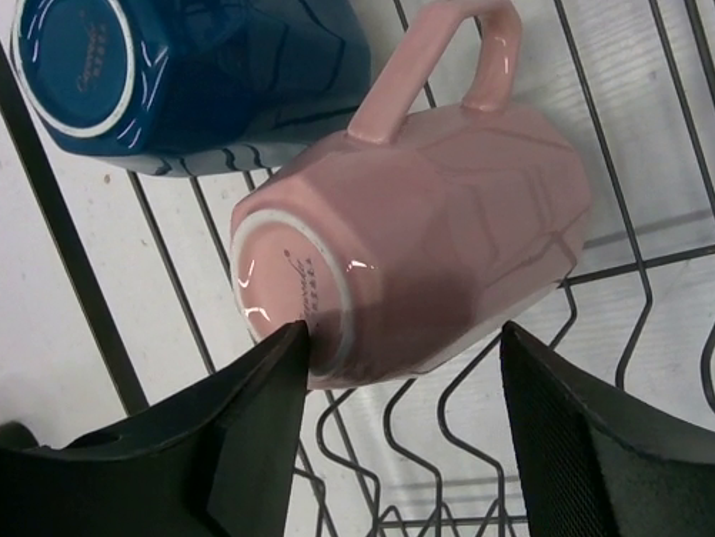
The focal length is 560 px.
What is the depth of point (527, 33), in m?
0.24
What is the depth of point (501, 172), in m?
0.17
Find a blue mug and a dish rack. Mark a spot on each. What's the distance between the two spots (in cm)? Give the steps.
Blue mug: pixel (174, 53), depth ≈ 15.1 cm
Dish rack: pixel (678, 60), depth ≈ 21.8 cm
Gap across the image ≈ 17.1 cm
Depth gap = 21.8 - 15.1 = 6.7 cm
Distance = √(gap across the image² + depth gap²) = √(17.1² + 6.7²) = 18.4 cm
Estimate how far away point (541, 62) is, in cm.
23.7
